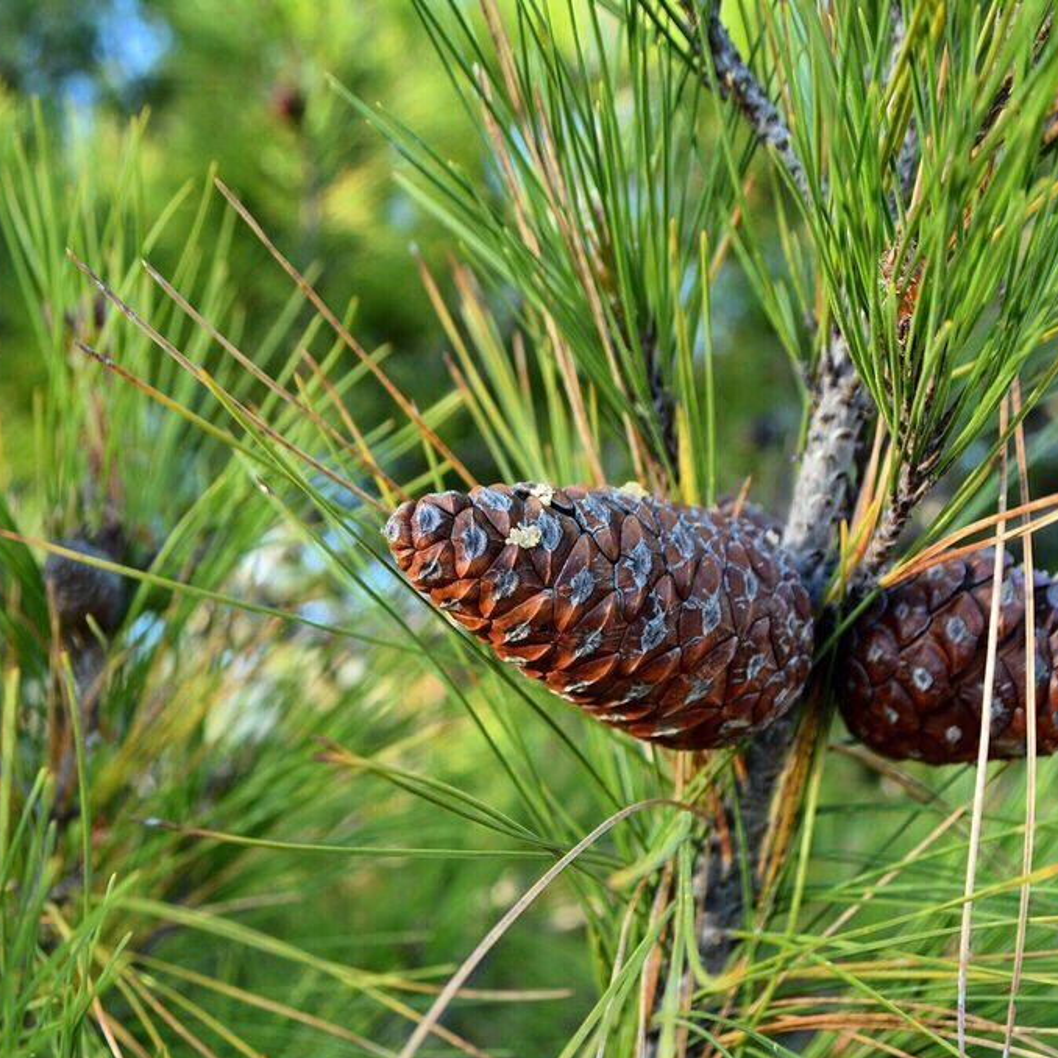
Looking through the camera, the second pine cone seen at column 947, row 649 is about 293 millimetres away.
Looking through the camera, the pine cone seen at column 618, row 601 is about 258 millimetres away.
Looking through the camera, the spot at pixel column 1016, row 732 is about 297 millimetres away.
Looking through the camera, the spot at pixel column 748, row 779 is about 323 millimetres away.
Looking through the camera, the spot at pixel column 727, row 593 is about 272 millimetres away.
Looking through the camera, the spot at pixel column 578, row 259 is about 321 millimetres away.
